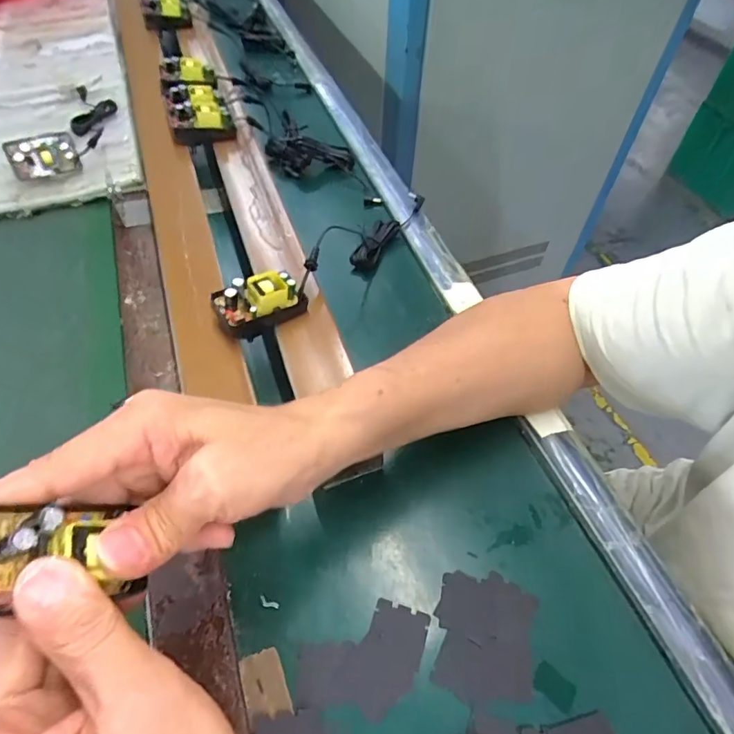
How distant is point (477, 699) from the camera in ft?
0.960

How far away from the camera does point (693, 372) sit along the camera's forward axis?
310 millimetres

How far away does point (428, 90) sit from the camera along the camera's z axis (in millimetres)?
985

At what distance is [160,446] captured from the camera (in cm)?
22.1

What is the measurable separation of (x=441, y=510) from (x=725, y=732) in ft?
0.659

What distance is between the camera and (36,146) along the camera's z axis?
21.93 inches

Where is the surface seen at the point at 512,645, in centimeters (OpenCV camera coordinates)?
(9.3, 17.9, 31.1)

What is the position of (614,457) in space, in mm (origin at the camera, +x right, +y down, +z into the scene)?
(671, 247, 1323)

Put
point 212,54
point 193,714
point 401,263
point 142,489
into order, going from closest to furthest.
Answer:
point 193,714
point 142,489
point 401,263
point 212,54

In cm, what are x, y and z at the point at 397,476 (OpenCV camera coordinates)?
(2.4, 8.5, 38.0)

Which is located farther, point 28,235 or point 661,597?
point 28,235

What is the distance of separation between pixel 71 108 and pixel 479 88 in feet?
2.218

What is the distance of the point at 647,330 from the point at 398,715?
0.951ft

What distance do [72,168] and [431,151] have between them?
2.265ft

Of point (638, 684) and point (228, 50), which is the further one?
point (228, 50)

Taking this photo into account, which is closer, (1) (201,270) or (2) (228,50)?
(1) (201,270)

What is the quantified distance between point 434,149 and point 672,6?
0.501 metres

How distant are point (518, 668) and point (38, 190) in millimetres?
673

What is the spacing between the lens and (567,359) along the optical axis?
1.233 feet

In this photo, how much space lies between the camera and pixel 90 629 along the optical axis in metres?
0.177

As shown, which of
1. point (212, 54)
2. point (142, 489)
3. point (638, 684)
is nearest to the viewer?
point (142, 489)

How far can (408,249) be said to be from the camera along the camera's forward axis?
538mm

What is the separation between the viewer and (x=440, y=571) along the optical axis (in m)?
0.336
